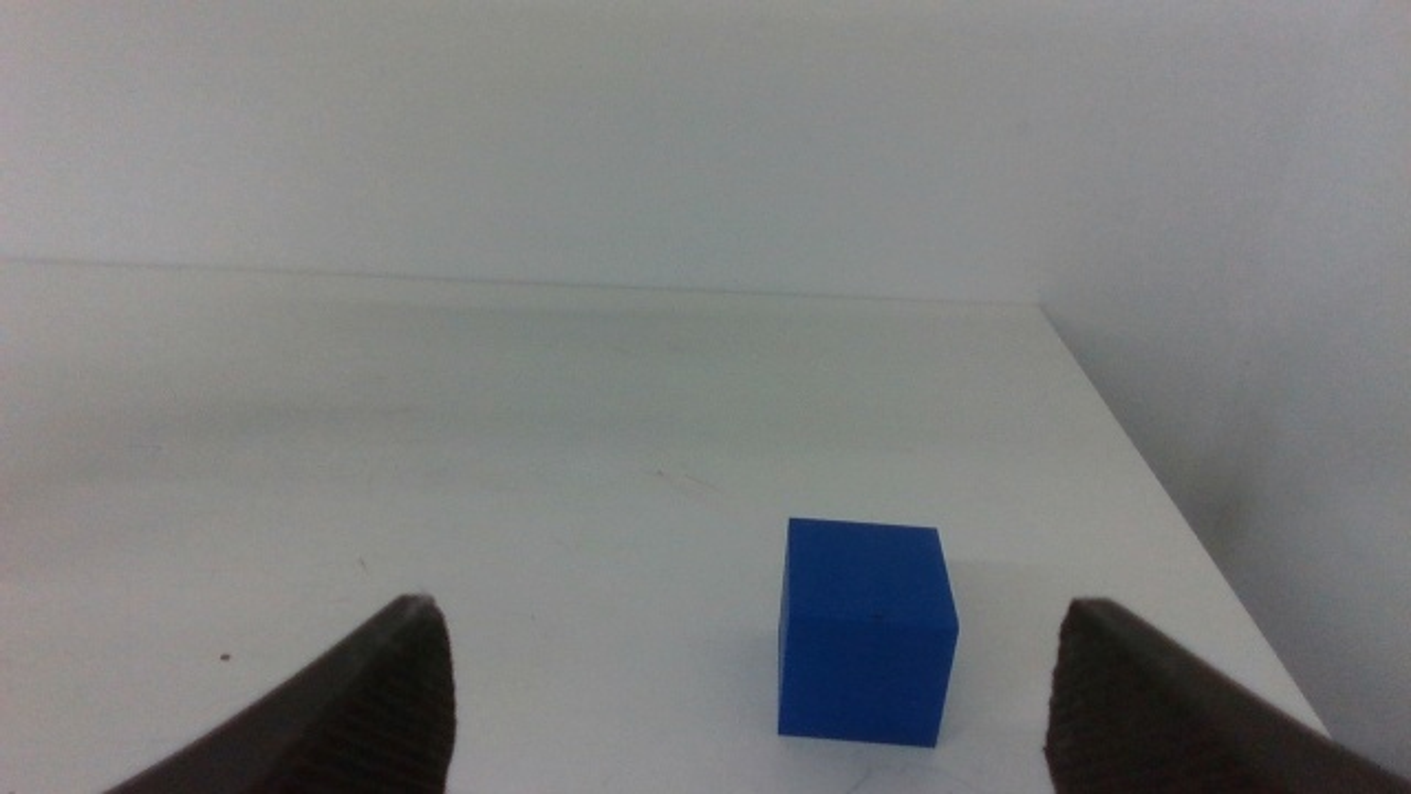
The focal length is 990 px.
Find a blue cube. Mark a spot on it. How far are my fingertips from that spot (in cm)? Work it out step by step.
Where the fingertips would meet: at (752, 671), depth ~ 11.9 cm
Blue cube: at (869, 625), depth ~ 28.5 cm
Forward = object depth - fingertip depth = 28.5 - 11.9 = 16.6 cm
Right of the fingertips ~ 4.4 cm
Down from the fingertips ~ 3.2 cm
Total distance = sqrt(forward**2 + right**2 + down**2) = sqrt(16.6**2 + 4.4**2 + 3.2**2) = 17.5 cm
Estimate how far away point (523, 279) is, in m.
0.651
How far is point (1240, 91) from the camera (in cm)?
58.6
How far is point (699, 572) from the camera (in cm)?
38.7
